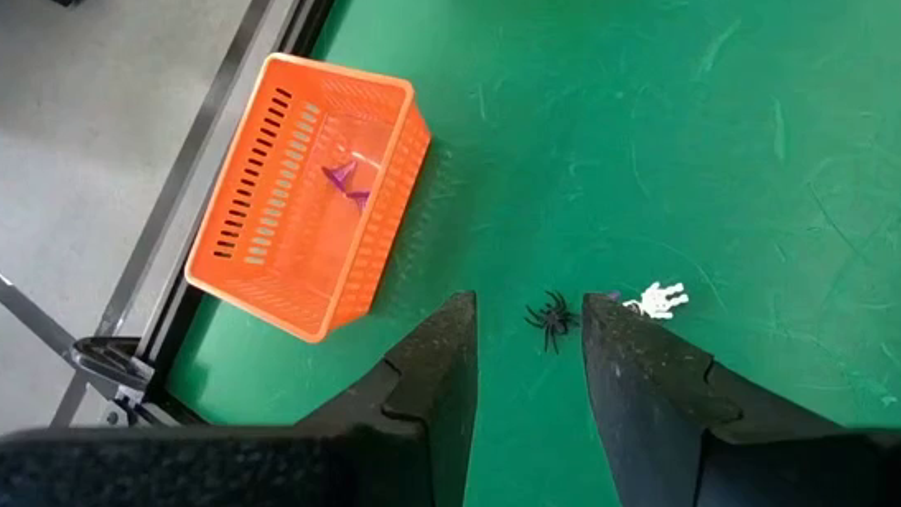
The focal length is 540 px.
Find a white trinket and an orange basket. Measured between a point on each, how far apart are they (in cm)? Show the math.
White trinket: pixel (661, 303), depth ≈ 27.5 cm
Orange basket: pixel (307, 191), depth ≈ 37.0 cm
Gap across the image ≈ 22.3 cm
Depth gap = 37.0 - 27.5 = 9.5 cm
Distance = √(gap across the image² + depth gap²) = √(22.3² + 9.5²) = 24.2 cm
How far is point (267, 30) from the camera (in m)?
1.594
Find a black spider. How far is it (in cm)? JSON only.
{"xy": [552, 316], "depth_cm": 30.0}
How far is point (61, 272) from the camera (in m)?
1.726
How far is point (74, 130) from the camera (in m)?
1.830
